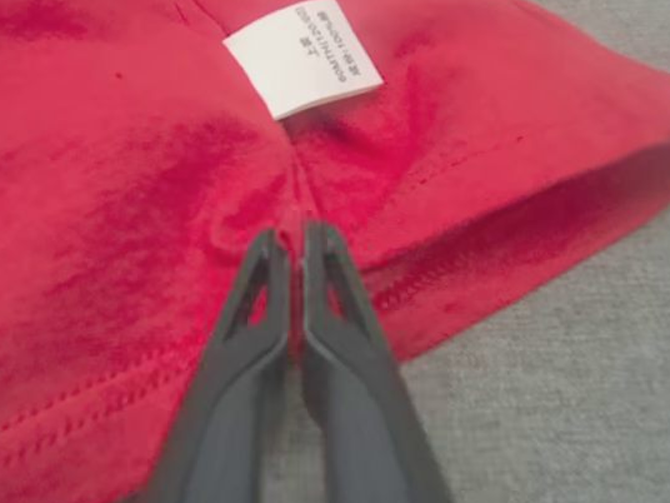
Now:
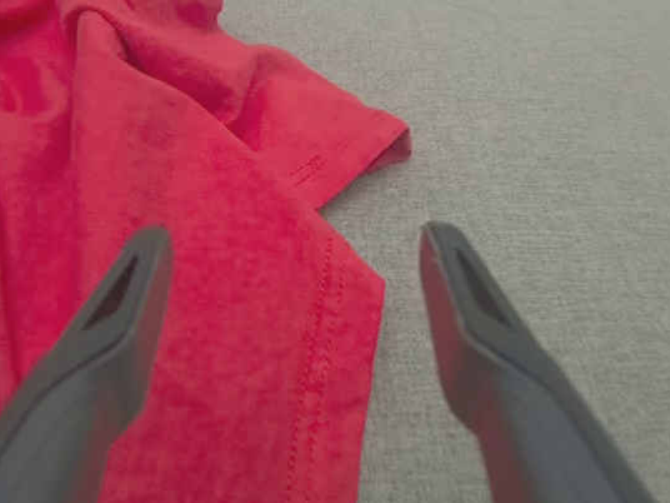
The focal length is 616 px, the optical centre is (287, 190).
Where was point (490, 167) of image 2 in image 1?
out of view
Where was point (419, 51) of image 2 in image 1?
out of view
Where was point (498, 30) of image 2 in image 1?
out of view
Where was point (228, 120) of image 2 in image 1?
moved
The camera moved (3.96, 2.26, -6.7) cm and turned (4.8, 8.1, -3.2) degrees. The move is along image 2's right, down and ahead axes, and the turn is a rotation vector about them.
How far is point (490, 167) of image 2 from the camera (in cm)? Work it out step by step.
In image 1: out of view, so can't triangulate
Depth ≈ 21.0 cm
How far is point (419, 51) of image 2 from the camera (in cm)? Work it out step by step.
In image 1: out of view, so can't triangulate
Depth ≈ 26.5 cm
